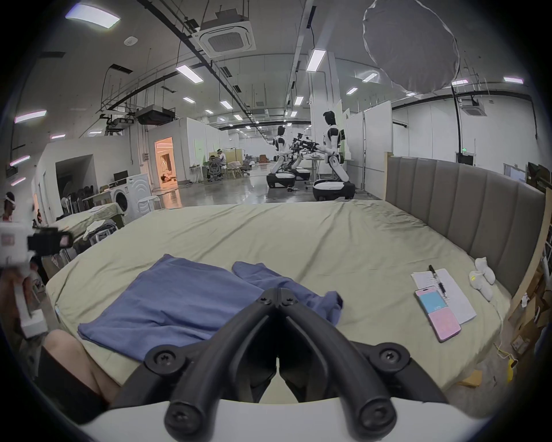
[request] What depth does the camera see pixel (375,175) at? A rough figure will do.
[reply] From where the picture was taken, pixel (375,175) is about 2.71 m away.
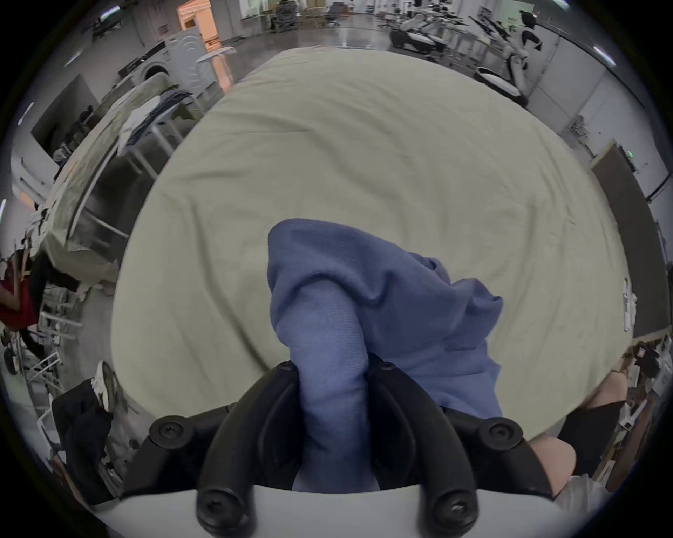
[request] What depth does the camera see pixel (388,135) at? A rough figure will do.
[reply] From where the picture was taken, pixel (388,135) is about 0.25 m away.
